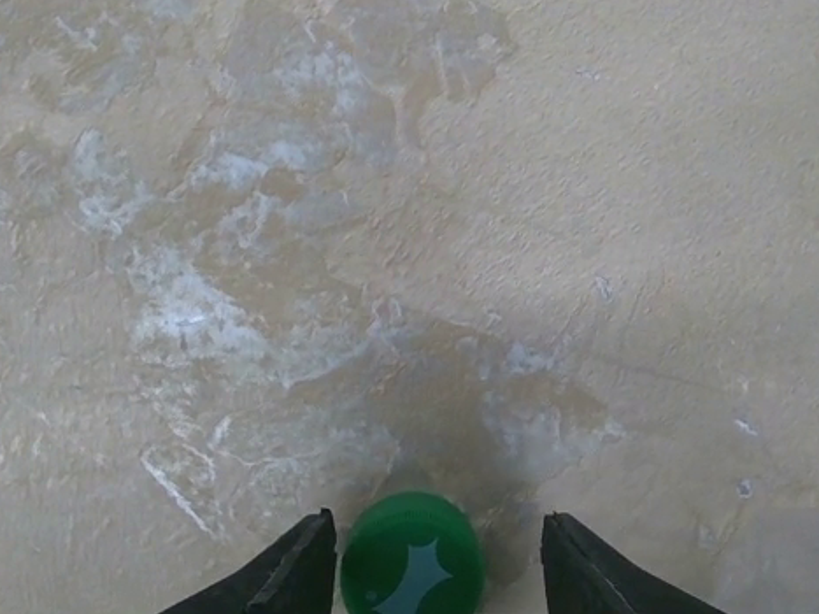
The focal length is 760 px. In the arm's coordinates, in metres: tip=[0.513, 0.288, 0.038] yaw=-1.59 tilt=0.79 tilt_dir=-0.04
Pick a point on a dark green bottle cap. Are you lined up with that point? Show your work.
Dark green bottle cap: pixel (413, 555)
Going straight down, the gripper lands at: (437, 539)
Error right in the picture: about -0.005 m
Error up in the picture: about -0.003 m
Picture right, in the arm's axes = (cos(yaw), sin(yaw)) = (cos(-1.59), sin(-1.59)) = (-0.019, -1.000)
Picture up, in the arm's axes = (-sin(yaw), cos(yaw)) = (1.000, -0.019)
Move = error right * picture right + error up * picture up = -0.005 * (-0.019, -1.000) + (-0.003) * (1.000, -0.019) = (-0.003, 0.005) m
Goal = tip + move = (0.513, 0.288) + (-0.003, 0.005) = (0.510, 0.293) m
Distance to move = sqrt((-0.003)^2 + 0.005^2) = 0.006 m
Lined up (within 0.02 m)? 0.006 < 0.02, so yes
